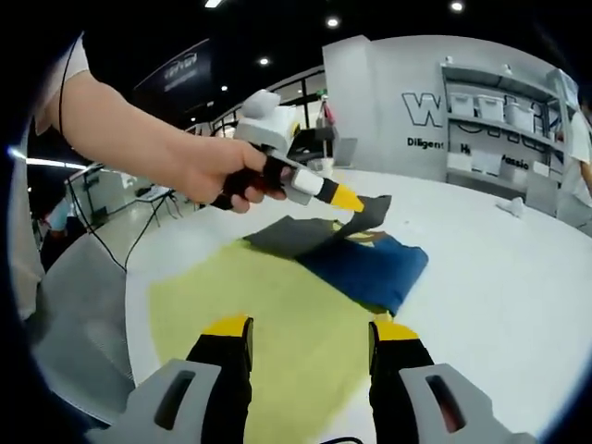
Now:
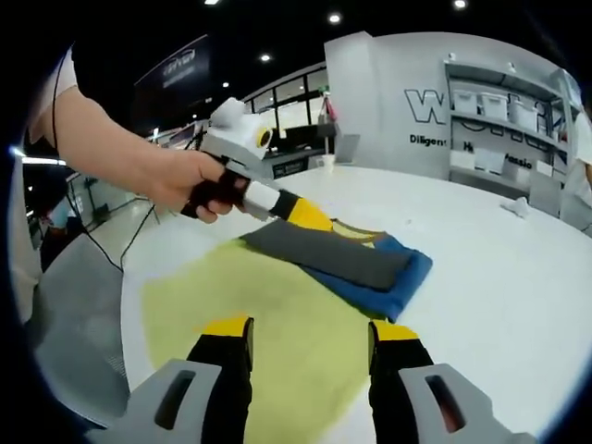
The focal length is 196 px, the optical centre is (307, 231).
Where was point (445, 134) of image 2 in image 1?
[442, 137]
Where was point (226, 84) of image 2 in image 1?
[224, 88]
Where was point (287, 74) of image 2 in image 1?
[285, 78]
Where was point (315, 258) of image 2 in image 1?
[317, 257]
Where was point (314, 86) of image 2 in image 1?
[312, 90]
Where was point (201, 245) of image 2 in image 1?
[204, 246]
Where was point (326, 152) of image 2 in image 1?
[325, 155]
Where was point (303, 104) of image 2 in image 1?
[301, 107]
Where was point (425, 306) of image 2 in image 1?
[423, 301]
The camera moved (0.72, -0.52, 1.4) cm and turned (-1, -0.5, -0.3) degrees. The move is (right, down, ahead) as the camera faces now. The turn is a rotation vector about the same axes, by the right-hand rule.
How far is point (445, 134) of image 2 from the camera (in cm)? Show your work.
Same point in image 1: (442, 137)
Lens distortion: too large to triangulate
Estimated depth: about 174.9 cm
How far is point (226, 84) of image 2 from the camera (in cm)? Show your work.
Same point in image 1: (224, 88)
Lens distortion: too large to triangulate
Estimated depth: about 351.5 cm
